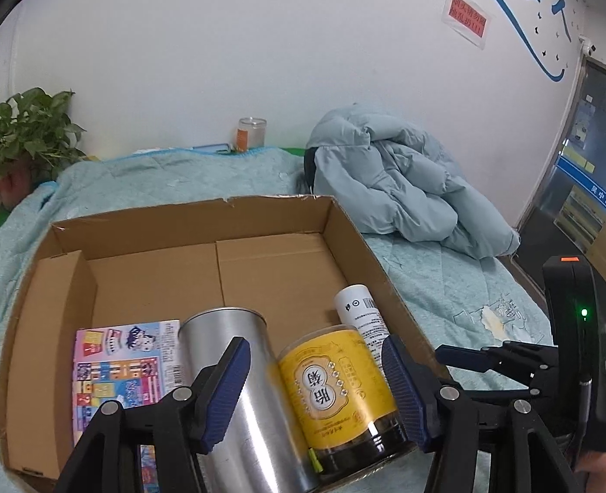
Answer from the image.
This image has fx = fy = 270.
Q1. What's the distance between the white wall located at column 272, row 56 and the crumpled light-blue padded jacket located at column 402, row 195 in cm?
A1. 62.7 centimeters

Q2. How far off is the pale teal quilted blanket located at column 454, row 282 from pixel column 211, row 325 in cm?
A2. 46.7 centimeters

Q3. Under 30 centimeters from the camera, the white wall located at column 272, row 56?
A3. no

Q4. Give the depth of pixel column 347, row 239 relative to the camera. Give it in cm.
A4. 42.1 centimeters

Q5. For pixel column 156, row 160 and the crumpled light-blue padded jacket located at column 402, row 195, which is farther from the camera?
A5. pixel column 156, row 160

Q6. Let me know the depth of the pale teal quilted blanket located at column 454, row 282. Give it in cm.
A6. 47.8 centimeters

Q7. camera-to-pixel column 370, row 178 minus camera-to-pixel column 211, row 325 in cm?
A7. 29.4 centimeters

Q8. depth of pixel column 321, row 126
Give it in cm.
A8. 61.5 centimeters

